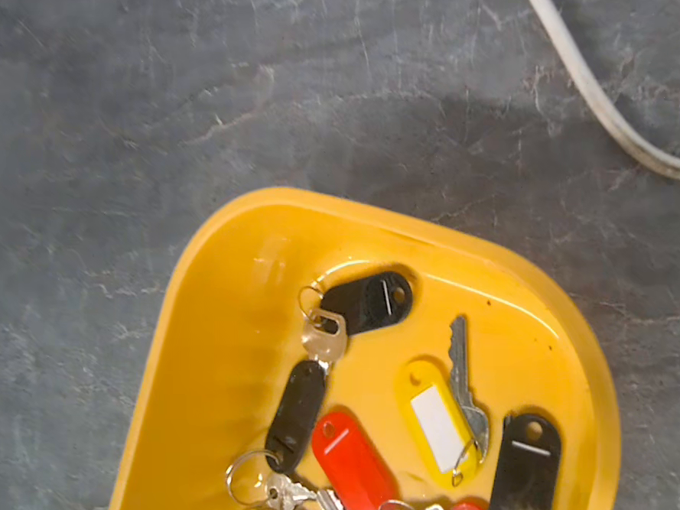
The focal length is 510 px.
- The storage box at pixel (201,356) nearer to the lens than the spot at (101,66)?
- Yes
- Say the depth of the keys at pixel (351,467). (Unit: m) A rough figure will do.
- 0.23 meters
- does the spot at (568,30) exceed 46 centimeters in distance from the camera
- No
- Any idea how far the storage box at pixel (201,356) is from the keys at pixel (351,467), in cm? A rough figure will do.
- 8 centimeters
